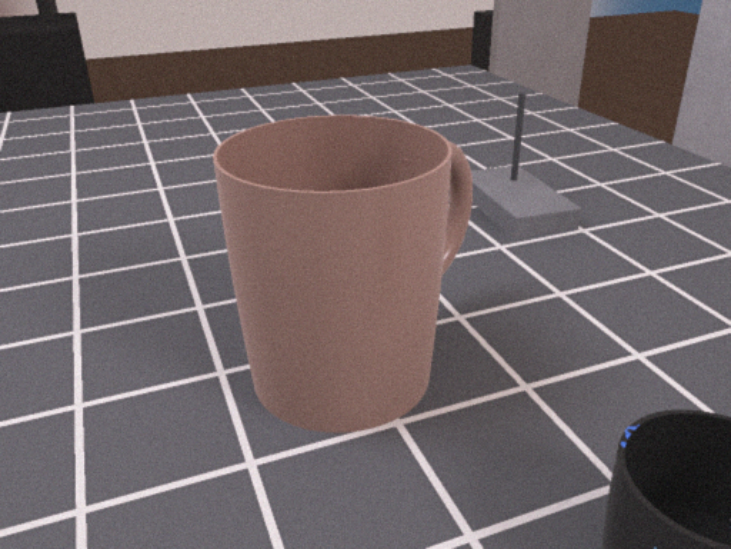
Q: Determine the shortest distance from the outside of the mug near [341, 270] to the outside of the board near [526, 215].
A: about 7.6 cm
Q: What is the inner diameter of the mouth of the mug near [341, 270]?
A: about 7.6 cm
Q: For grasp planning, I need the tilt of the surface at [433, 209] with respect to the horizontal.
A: about 89 deg
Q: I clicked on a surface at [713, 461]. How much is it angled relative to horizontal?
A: about 89 deg
